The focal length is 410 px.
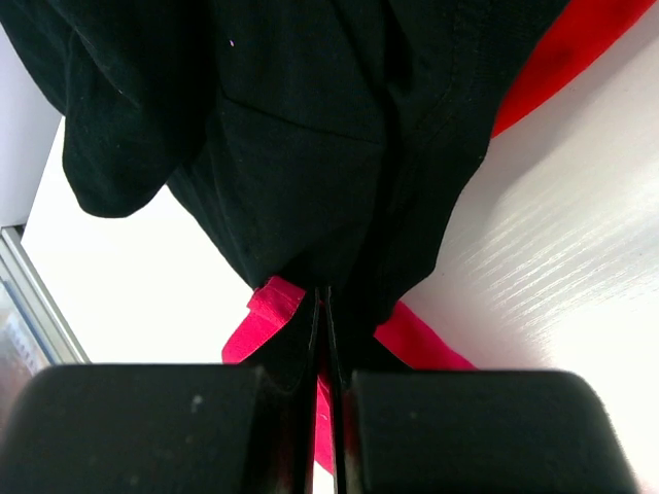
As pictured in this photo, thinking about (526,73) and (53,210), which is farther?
(53,210)

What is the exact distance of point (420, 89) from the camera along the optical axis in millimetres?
107

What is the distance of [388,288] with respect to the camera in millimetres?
165

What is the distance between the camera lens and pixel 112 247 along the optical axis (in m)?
0.34

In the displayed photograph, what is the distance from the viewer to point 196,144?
0.496 feet

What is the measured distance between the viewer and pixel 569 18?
0.12 metres

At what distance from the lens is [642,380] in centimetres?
15.4

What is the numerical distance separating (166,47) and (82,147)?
50 mm

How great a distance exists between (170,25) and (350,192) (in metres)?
0.07

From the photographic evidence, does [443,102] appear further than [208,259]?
No

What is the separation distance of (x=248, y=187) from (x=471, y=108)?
7.6cm

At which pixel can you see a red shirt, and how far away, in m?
(561, 53), 0.125 m

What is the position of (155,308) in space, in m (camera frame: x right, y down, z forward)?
(-0.139, 0.047, 0.321)

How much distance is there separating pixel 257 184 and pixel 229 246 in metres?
0.05

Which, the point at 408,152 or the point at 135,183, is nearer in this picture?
the point at 408,152

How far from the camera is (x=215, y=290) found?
0.28m

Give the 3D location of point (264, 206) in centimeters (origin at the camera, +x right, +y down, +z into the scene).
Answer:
(-2.3, -1.5, 14.1)

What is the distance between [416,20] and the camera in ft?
0.32
